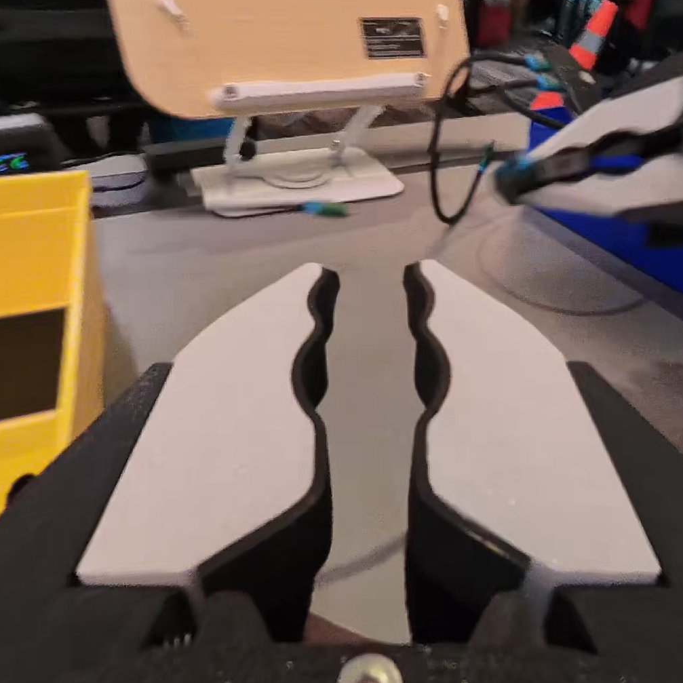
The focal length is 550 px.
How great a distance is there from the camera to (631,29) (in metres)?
2.60

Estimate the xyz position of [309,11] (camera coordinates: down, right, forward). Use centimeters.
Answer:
(-31.6, -2.7, 50.1)

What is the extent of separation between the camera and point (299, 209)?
59.1 cm

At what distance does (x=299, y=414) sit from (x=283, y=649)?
0.116 ft

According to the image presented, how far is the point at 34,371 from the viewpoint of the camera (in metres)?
0.33

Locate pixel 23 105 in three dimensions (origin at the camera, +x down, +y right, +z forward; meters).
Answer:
(-0.714, -0.933, 1.655)

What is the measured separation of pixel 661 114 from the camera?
0.28 metres

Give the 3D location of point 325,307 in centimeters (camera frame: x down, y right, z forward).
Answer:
(-0.8, -0.3, 11.6)

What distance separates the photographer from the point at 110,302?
1.493 ft

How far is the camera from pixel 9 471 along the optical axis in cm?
32.4

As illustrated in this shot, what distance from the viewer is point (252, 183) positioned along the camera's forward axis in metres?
0.63

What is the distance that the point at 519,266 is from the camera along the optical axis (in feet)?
1.65

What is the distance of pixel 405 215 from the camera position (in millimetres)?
584
